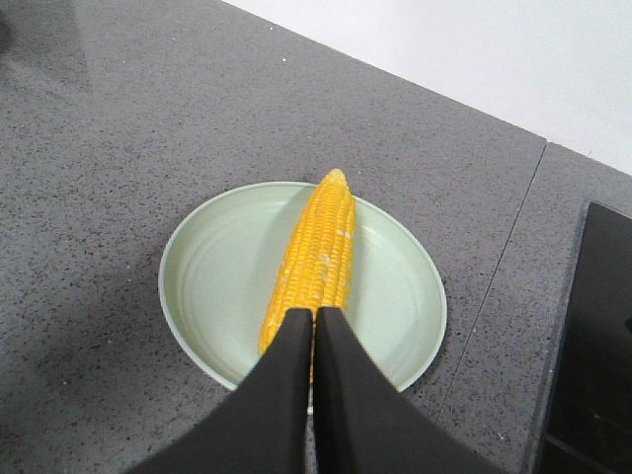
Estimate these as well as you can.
### what's the real distance pixel x=294, y=357 to pixel x=51, y=424
Give it in m.
Approx. 0.233 meters

### Give me the range from the camera to pixel x=51, y=424. Give it in m.
Approx. 0.263 meters

### Of pixel x=31, y=71 and pixel x=216, y=342, which lies nearer to the camera?
Pixel x=216, y=342

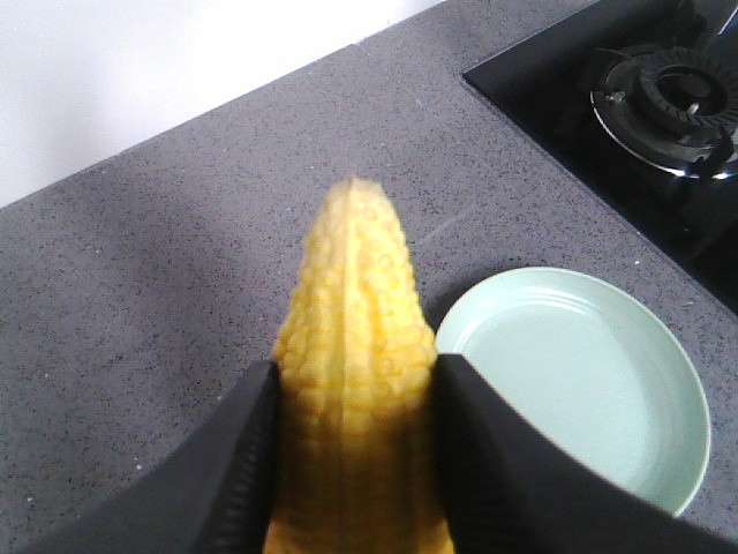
### what's the real distance pixel x=602, y=278 to pixel x=473, y=491
Give it in m.
Approx. 0.444 meters

### Give me the range from the camera to pixel x=602, y=278. Give it in m.
Approx. 0.487 meters

### Of pixel x=570, y=513 and pixel x=494, y=285, which lies nearer to the camera?
Pixel x=570, y=513

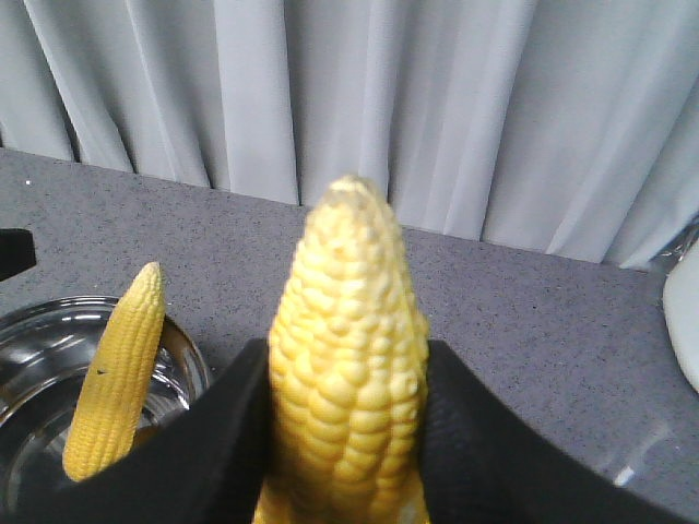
### what's the real distance pixel x=625, y=111 to pixel x=475, y=406
Give it in m.
Approx. 0.527 meters

### Give me the range from the camera to pixel x=597, y=130. Give it in m.
Approx. 0.572 meters

### Of pixel x=388, y=366 and pixel x=18, y=177, which lies nearer to the camera?
Pixel x=388, y=366

